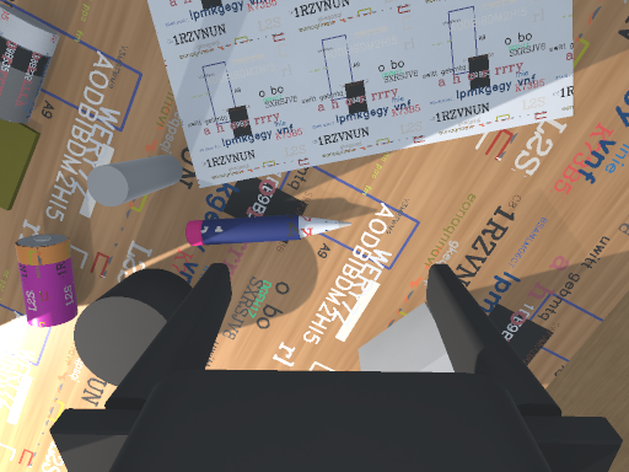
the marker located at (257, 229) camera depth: 0.211 m
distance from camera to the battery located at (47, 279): 0.215 m
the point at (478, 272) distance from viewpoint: 0.229 m
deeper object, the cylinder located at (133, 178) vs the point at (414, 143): The point at (414, 143)
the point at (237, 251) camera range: 0.231 m
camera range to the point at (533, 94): 0.200 m
